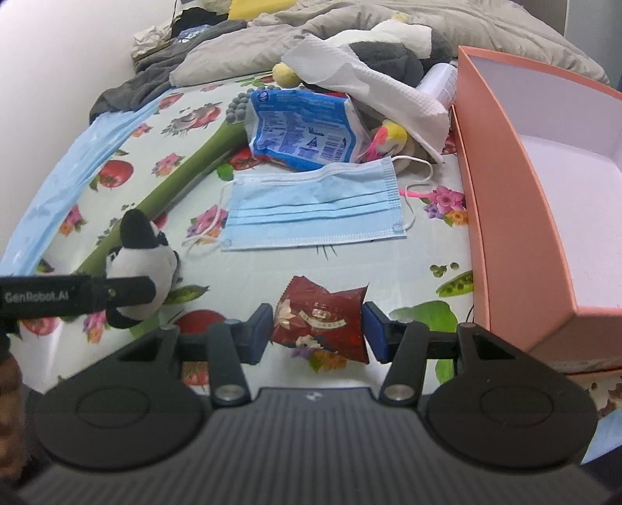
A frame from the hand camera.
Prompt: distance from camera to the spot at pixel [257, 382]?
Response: The depth is 18.8 cm.

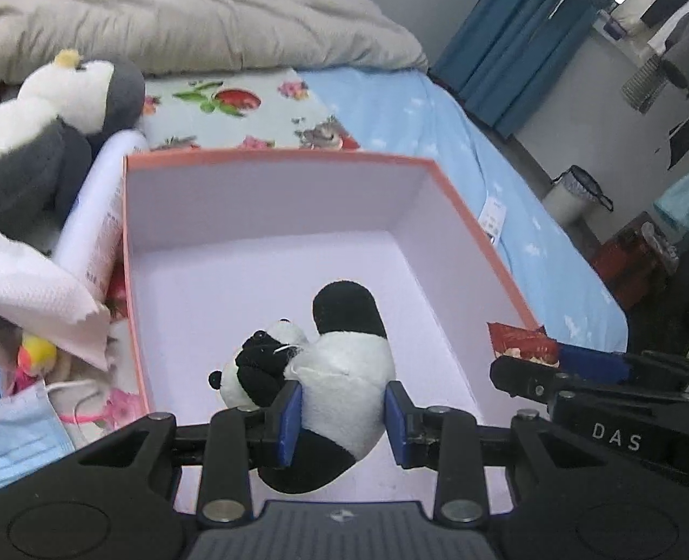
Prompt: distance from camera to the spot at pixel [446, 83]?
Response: The depth is 222.5 cm.

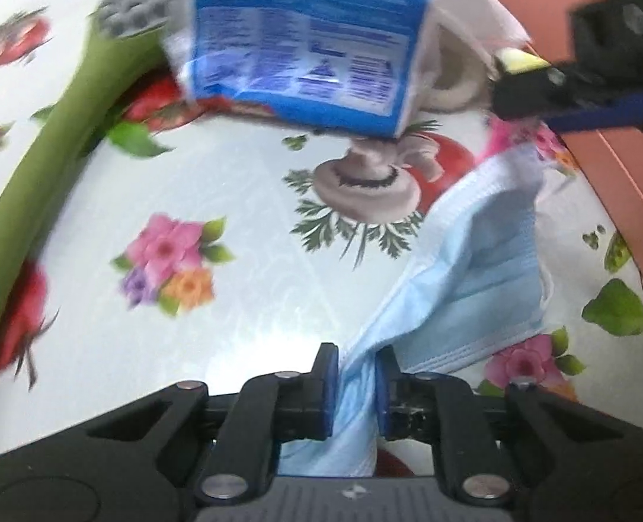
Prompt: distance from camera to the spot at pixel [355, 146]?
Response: The depth is 25.1 cm.

